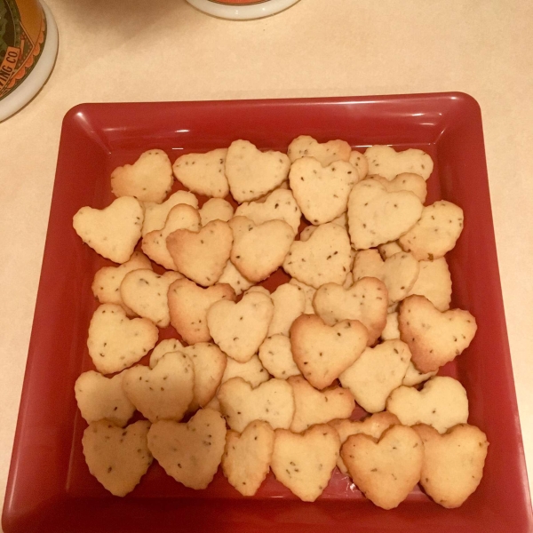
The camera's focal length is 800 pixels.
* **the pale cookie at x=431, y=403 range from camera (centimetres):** 44.0
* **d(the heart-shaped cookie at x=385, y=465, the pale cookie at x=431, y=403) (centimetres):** 4.4
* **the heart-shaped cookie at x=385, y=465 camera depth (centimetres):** 42.3
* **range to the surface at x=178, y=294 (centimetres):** 45.9
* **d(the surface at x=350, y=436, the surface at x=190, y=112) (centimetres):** 21.4
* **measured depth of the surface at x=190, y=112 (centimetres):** 48.5
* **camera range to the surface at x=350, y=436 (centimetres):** 43.1
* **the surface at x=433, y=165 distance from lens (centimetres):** 49.5
